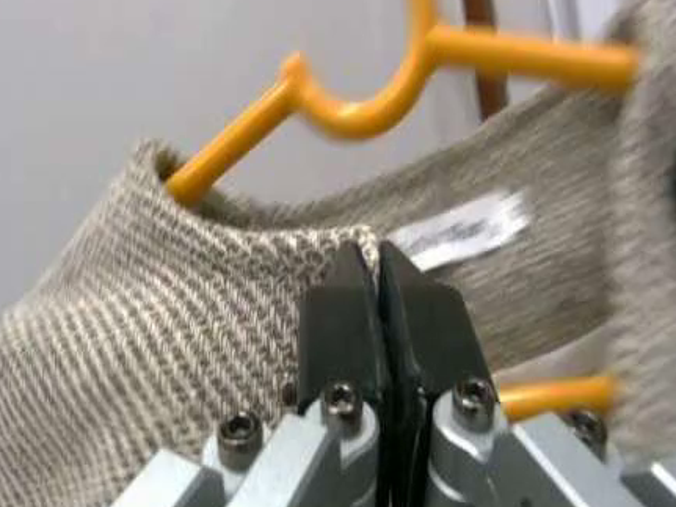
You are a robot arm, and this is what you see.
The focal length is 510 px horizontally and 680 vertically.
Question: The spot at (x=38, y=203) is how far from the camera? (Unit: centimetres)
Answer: Approximately 58.7 cm.

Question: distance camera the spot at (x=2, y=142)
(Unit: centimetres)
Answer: Approximately 57.4 cm.

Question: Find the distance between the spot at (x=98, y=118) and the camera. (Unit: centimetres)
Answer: I'd estimate 62.5 cm.

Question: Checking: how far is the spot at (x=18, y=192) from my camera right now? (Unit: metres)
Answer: Close to 0.578 m.

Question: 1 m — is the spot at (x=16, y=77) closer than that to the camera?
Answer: Yes.

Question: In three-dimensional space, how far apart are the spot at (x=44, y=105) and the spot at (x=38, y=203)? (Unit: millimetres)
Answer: Looks like 88 mm.

